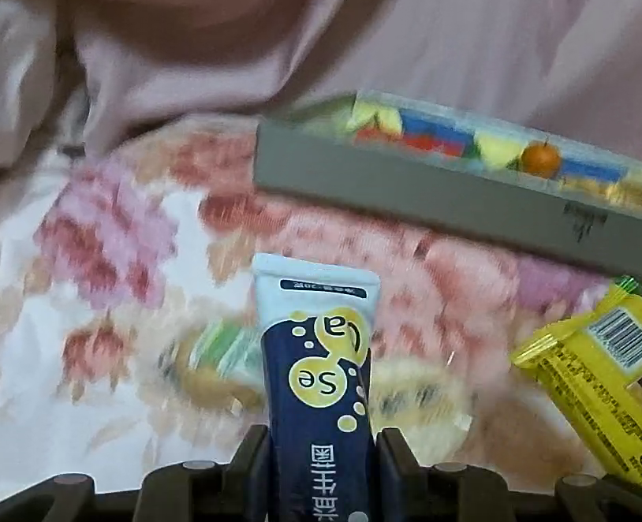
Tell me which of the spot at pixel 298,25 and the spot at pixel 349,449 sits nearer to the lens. The spot at pixel 349,449.
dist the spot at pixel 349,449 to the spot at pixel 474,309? Approx. 18.6 centimetres.
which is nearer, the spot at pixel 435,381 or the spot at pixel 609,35 The spot at pixel 435,381.
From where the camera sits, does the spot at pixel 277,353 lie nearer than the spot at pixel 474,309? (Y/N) Y.
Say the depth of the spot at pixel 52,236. Approx. 33.8 centimetres.
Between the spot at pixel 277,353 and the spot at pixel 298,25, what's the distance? Approx. 41.7 centimetres.
